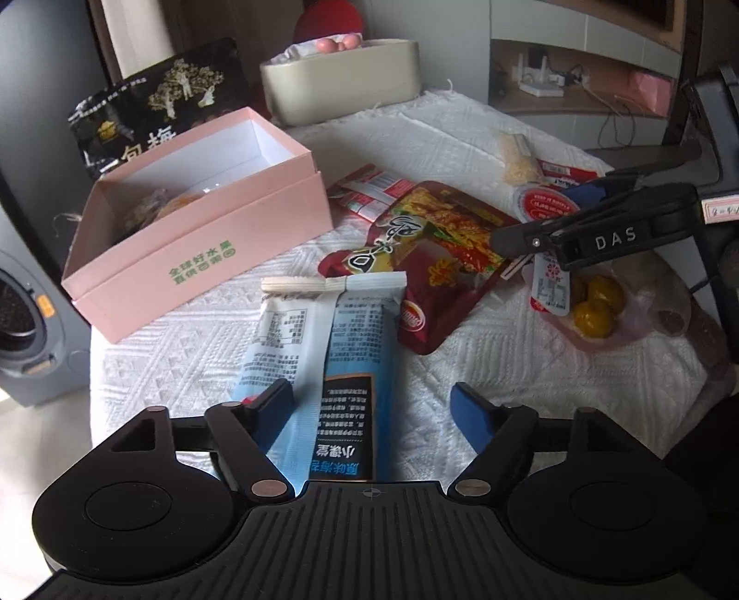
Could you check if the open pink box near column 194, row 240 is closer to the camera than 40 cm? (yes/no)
yes
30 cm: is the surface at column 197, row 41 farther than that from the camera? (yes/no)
yes
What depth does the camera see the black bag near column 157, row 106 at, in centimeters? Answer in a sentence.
The z-distance from the camera to the black bag near column 157, row 106 is 31.5 cm.
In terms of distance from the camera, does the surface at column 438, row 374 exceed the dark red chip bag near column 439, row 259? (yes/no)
no
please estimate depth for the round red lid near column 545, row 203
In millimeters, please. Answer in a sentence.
The round red lid near column 545, row 203 lies at roughly 217 mm from the camera.
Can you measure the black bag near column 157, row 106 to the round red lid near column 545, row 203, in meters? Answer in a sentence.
From the black bag near column 157, row 106 to the round red lid near column 545, row 203 it is 0.436 m.
